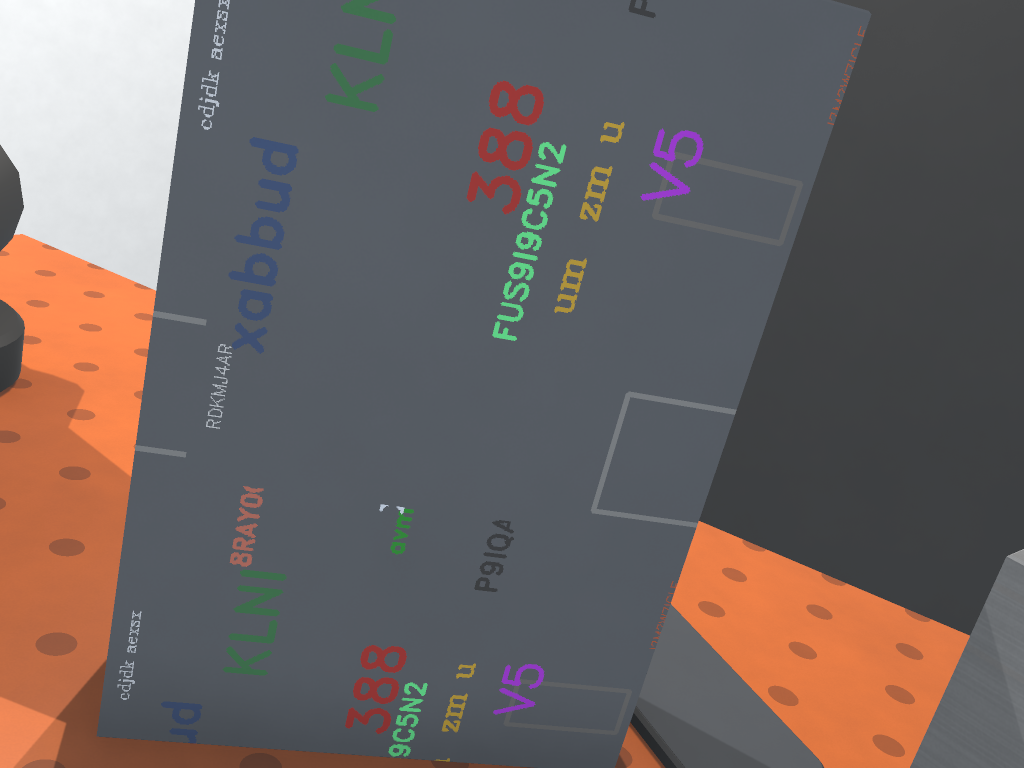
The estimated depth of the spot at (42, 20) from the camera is 2599 millimeters.
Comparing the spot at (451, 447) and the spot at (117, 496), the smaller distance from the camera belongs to the spot at (451, 447).
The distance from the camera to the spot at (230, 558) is 341 millimeters.
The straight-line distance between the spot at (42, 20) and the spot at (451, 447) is 2698 millimeters.
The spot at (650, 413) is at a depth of 349 millimeters.
